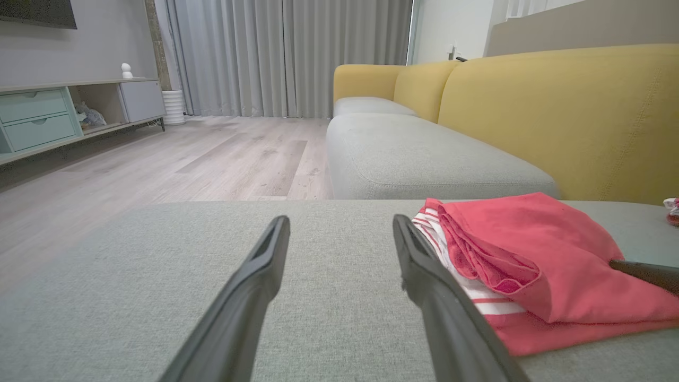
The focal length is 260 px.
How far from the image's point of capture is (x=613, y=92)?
0.56 m

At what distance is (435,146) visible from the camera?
0.77m

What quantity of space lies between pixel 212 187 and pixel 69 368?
4.241 ft

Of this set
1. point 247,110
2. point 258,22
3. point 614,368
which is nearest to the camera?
point 614,368

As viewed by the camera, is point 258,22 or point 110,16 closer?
point 110,16

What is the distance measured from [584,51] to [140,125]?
11.047ft

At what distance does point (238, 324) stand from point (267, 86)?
3707 millimetres

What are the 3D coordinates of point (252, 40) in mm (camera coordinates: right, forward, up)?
(-1059, 3090, 1973)

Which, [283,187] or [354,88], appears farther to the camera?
[354,88]

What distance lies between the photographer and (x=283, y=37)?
3090 mm

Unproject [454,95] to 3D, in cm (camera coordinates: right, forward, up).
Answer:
(60.4, 134.8, 56.5)

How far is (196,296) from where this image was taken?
0.22 meters

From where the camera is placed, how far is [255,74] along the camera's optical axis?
3.25 metres

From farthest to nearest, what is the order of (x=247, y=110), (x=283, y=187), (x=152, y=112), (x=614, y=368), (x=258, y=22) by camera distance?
(x=247, y=110) → (x=258, y=22) → (x=152, y=112) → (x=283, y=187) → (x=614, y=368)

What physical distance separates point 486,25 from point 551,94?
3.751 feet

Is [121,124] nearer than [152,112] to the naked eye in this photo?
Yes

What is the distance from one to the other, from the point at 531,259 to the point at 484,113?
1064 millimetres

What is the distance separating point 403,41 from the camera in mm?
3137

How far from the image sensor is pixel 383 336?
7.56 inches

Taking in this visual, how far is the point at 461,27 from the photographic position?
1844 mm

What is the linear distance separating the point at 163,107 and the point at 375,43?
2483 millimetres

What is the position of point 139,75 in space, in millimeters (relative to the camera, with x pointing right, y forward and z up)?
(-2015, 2518, 1278)

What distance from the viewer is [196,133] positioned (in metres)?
2.47
